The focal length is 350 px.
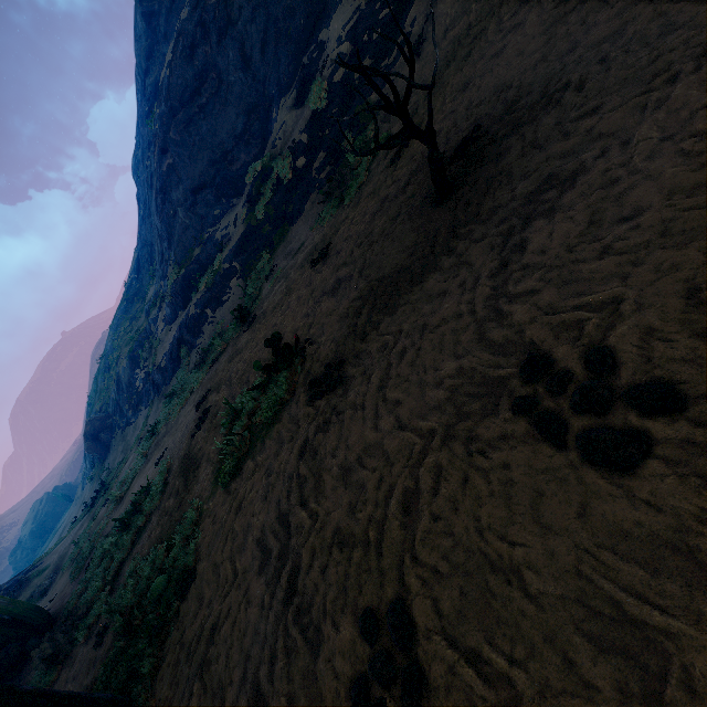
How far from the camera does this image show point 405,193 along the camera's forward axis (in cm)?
601

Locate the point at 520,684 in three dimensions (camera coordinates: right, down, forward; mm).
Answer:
(691, 1366, 1460)

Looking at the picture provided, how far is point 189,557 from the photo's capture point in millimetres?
5020

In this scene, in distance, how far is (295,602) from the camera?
2.83m

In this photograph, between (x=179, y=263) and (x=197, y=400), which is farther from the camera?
(x=179, y=263)

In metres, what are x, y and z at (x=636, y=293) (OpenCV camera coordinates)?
(1.56, -0.33, 1.95)

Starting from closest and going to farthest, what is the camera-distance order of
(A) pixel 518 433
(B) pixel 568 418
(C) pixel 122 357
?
(B) pixel 568 418, (A) pixel 518 433, (C) pixel 122 357

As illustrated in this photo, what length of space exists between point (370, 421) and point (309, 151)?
13.0 meters

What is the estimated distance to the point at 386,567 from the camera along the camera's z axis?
2.32m

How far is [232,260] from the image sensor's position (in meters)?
16.4

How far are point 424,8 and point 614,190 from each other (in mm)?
10873

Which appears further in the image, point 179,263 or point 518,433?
point 179,263

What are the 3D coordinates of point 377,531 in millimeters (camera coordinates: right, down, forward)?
(172, 1288, 2553)

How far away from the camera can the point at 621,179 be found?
2.46 m

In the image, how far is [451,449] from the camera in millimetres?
2408

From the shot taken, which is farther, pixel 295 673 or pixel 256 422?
pixel 256 422

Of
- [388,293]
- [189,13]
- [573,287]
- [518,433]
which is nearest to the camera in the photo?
[518,433]

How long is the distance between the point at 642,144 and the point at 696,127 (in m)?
0.29

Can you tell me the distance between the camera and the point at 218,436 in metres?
7.43

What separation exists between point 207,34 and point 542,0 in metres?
20.7

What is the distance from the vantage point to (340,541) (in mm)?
2818

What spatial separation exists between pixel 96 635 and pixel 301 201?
13193mm

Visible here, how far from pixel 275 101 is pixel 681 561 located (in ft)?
69.0
